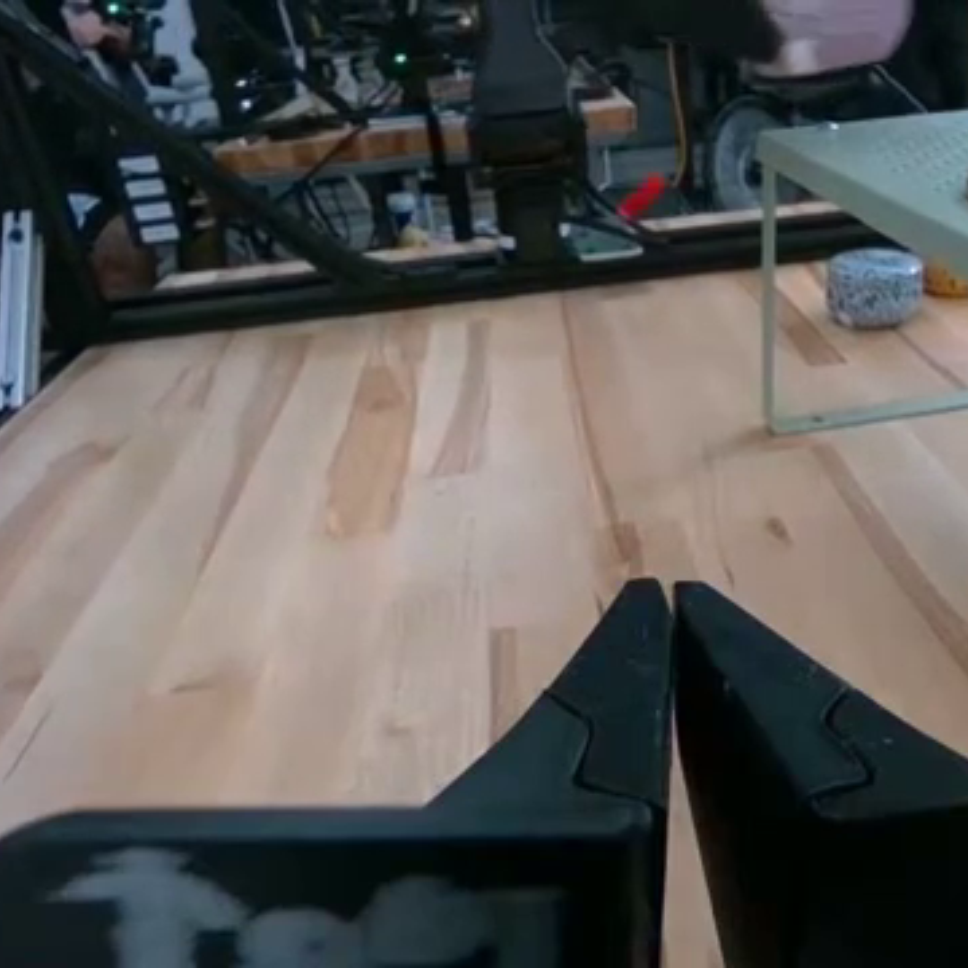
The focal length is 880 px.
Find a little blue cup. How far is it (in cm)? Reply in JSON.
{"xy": [875, 283], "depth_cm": 55.6}
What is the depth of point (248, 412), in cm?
53.7
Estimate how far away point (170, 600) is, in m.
0.38
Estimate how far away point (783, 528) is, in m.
0.38
